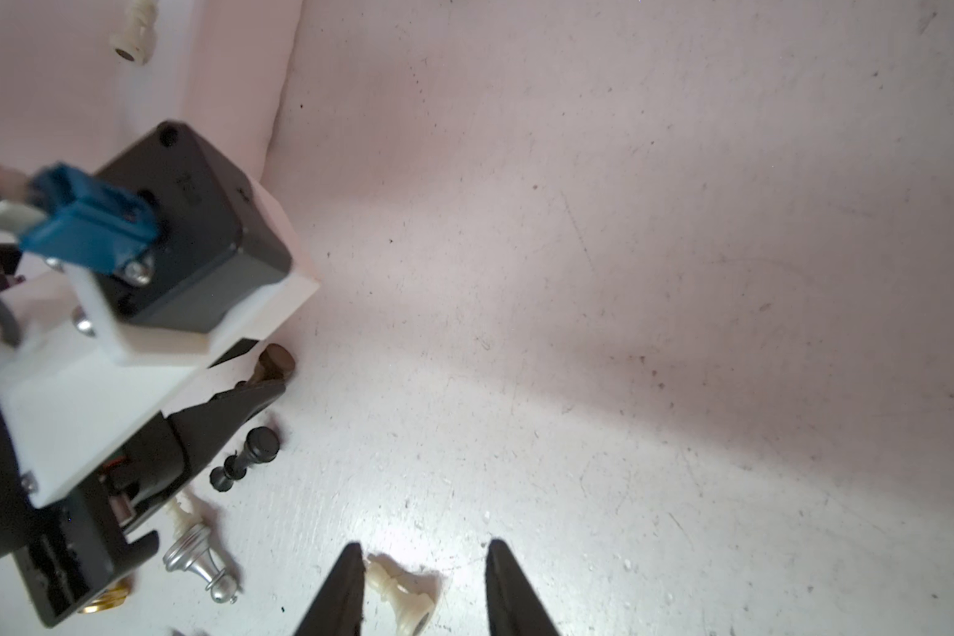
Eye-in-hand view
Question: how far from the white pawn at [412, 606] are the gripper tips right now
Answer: About 5 inches.

